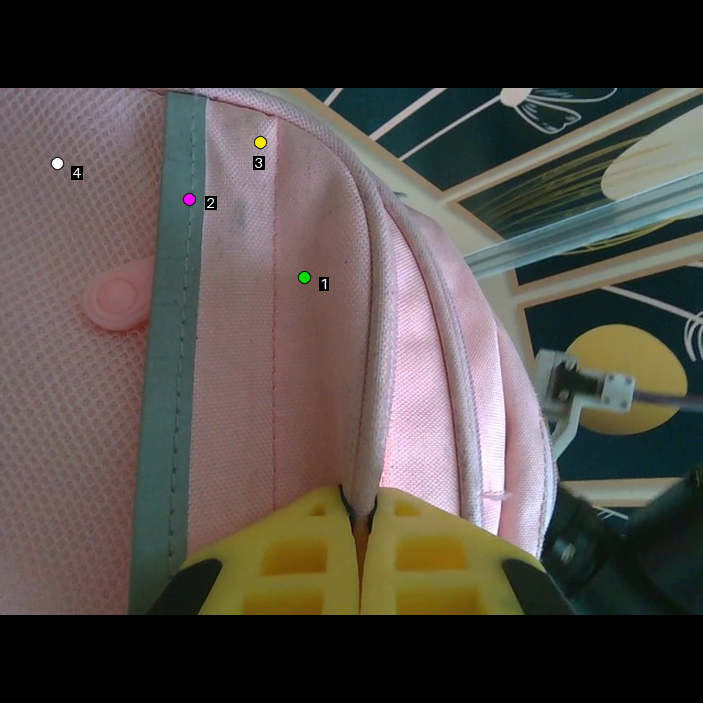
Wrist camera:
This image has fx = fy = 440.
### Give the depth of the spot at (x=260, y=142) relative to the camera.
4.9in, roughly.

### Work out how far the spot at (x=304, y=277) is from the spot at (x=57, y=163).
Looks like 2.6in.

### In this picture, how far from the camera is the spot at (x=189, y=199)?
I'd say 4.5in.

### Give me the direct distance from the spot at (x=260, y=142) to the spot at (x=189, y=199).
Approximately 1.1in.

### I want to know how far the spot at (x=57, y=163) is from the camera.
Maybe 4.1in.

